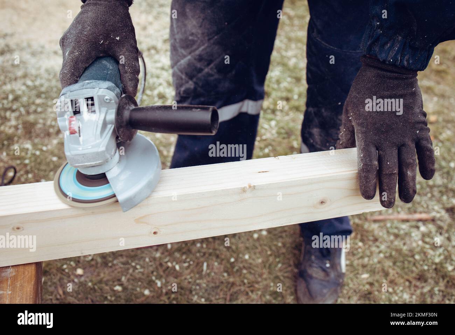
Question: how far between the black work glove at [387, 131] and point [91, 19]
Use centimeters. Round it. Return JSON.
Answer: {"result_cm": 47}

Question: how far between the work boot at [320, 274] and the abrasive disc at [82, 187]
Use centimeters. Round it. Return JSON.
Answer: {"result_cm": 59}

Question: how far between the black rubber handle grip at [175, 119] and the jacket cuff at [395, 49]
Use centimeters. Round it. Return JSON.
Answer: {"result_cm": 34}

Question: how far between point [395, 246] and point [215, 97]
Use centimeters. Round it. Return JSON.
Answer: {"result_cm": 57}

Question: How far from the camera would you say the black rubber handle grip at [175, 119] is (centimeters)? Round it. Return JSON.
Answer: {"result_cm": 61}

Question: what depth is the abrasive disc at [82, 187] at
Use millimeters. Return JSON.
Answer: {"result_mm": 670}

